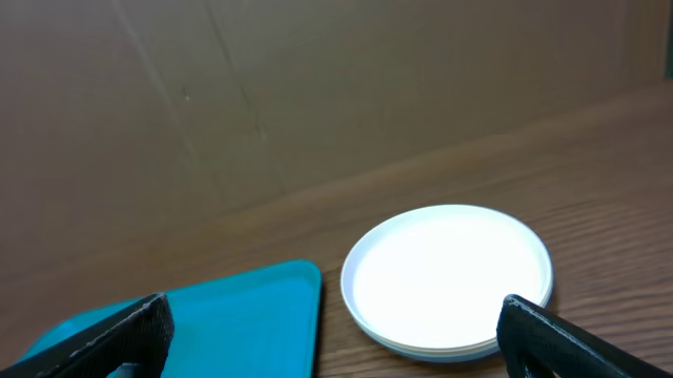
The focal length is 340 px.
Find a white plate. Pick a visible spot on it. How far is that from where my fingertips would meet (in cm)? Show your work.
Where the fingertips would meet: at (332, 312), depth ≈ 9.5 cm
White plate: at (447, 274), depth ≈ 33.5 cm
Forward = object depth - fingertip depth = 33.5 - 9.5 = 24.0 cm
Right of the fingertips ≈ 11.2 cm
Down from the fingertips ≈ 5.1 cm
Straight-line distance = √(forward² + right² + down²) = √(24.0² + 11.2² + 5.1²) = 27.0 cm
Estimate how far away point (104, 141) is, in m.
0.63
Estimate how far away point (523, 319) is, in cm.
8.3
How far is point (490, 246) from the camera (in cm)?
33.8
